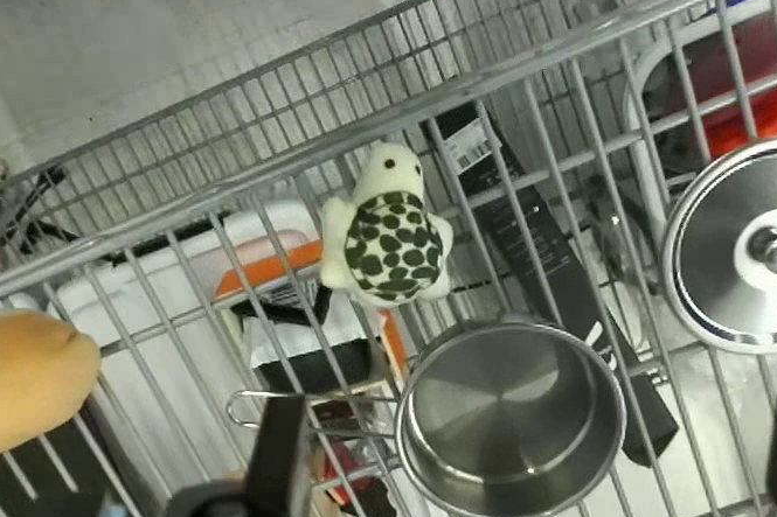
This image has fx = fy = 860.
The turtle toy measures 0.055 metres across.
